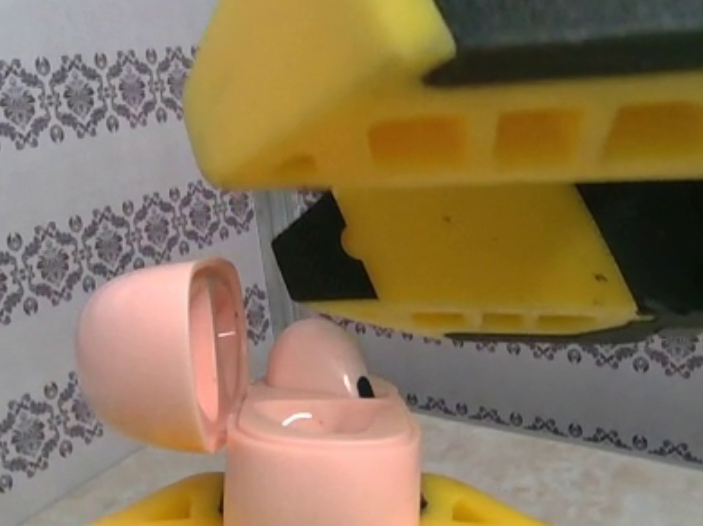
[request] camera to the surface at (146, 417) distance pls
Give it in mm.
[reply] Approximately 79 mm.
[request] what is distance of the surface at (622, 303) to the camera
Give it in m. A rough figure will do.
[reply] Approximately 0.12 m.
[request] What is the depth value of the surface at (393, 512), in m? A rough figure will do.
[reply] Approximately 0.07 m.
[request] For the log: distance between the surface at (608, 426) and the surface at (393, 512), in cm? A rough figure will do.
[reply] Approximately 67 cm.
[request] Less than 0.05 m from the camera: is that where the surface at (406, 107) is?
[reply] No.
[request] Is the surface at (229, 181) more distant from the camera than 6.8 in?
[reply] No.
